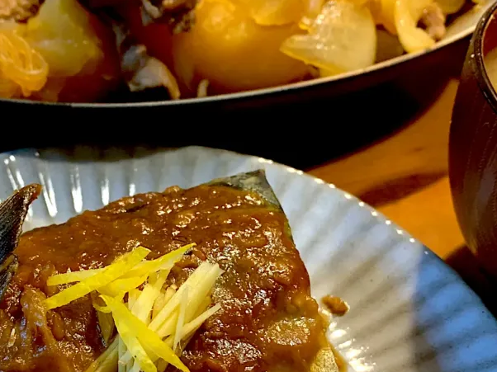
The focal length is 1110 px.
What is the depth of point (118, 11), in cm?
34.8
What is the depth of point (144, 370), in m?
0.228
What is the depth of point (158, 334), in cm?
23.1
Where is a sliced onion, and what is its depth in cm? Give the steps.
Position in the image: (336, 40)
Endpoints: (285, 54), (374, 26)
Size in the image = sqrt((374 - 285)^2 + (54 - 26)^2) = 93 px
Real size: about 2.9 cm
Depth = focal length * real size / size in the image = 1110 * 2.9 / 93 = 34.6 cm
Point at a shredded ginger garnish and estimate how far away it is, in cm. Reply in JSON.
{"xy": [139, 318], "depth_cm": 23.0}
